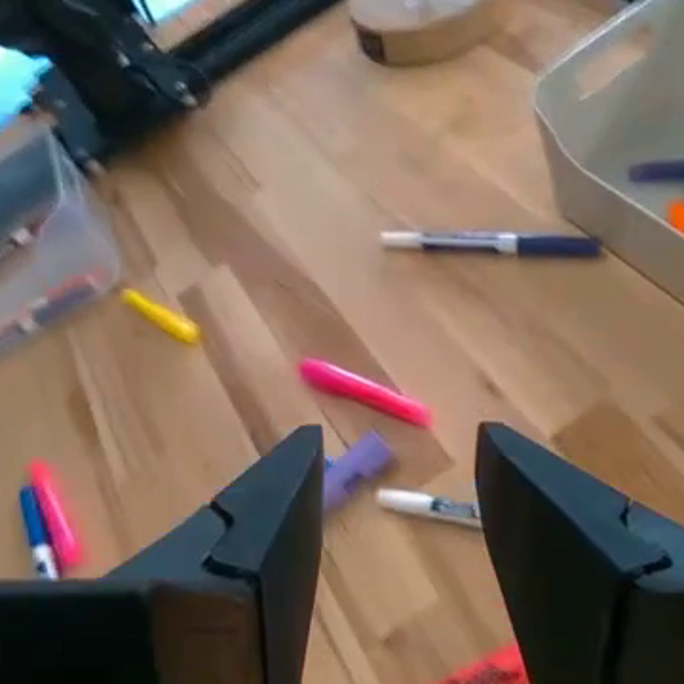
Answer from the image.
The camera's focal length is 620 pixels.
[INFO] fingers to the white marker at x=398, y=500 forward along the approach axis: 16.7 cm
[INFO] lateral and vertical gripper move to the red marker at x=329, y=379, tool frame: left by 2.2 cm and down by 9.0 cm
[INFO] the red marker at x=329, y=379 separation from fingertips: 25.1 cm
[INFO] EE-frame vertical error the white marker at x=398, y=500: down by 12.8 cm
